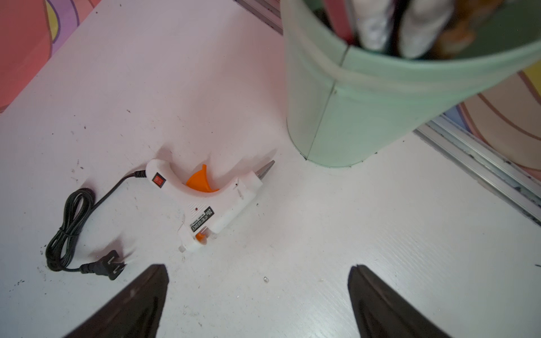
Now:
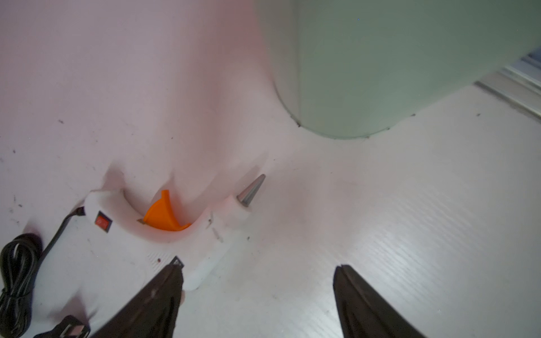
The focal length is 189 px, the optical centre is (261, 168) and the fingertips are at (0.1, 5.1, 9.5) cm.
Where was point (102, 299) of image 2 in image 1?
[139, 243]
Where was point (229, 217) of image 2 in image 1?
[249, 183]
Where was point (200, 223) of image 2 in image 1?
[229, 186]
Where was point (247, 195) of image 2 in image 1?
[261, 172]
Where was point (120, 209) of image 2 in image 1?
[170, 174]
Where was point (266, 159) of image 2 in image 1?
[275, 153]
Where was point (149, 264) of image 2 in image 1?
[189, 211]
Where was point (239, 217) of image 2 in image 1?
[256, 185]
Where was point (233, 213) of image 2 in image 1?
[252, 181]
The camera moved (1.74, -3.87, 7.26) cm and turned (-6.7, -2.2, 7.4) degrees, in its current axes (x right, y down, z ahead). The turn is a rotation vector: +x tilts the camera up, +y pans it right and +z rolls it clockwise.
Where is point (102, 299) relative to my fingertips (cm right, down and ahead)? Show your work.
Match in image 1: (139, 243)
Lens distortion: small
Without the rotation = (139, 243) rotated by (6.7, 2.2, -7.4) degrees = (162, 231)
Disparity in y = 231 − 299 = -68 px
Pixels from centre = 231 − 168 = 63 px
Depth = (focal length × move down − pixels from centre × move ahead) / disparity = (189 × (-3.87) − 63 × 7.26) / (-68) = (-731.43 − 457.38) / (-68) = -1188.81 / (-68) = 17.5 cm
Right of the camera ≈ -14.7 cm
Down from the camera ≈ 11.3 cm
Offset = (right, down, depth) − fingertips = (-14.7, 11.3, 17.5) − (0.1, 5.1, 9.5) = (-14.8, 6.2, 8.0) cm
Between the fingers? no
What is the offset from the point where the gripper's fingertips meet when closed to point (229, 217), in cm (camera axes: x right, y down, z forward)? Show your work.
Match in image 1: (249, 183)
Lens distortion: small
Without the rotation = (249, 183) rotated by (6.7, 2.2, -7.4) degrees = (257, 162)
Disparity in y = 162 − 217 = -55 px
Pixels from centre = 162 − 168 = -6 px
Depth = (focal length × move down − pixels from centre × move ahead) / disparity = (189 × (-3.87) − (-6) × 7.26) / (-55) = (-731.43 − (-43.56)) / (-55) = -687.87 / (-55) = 12.5 cm
Right of the camera ≈ -2.1 cm
Down from the camera ≈ 3.0 cm
Offset = (right, down, depth) − fingertips = (-2.1, 3.0, 12.5) − (0.1, 5.1, 9.5) = (-2.2, -2.1, 3.0) cm
Between the fingers? no
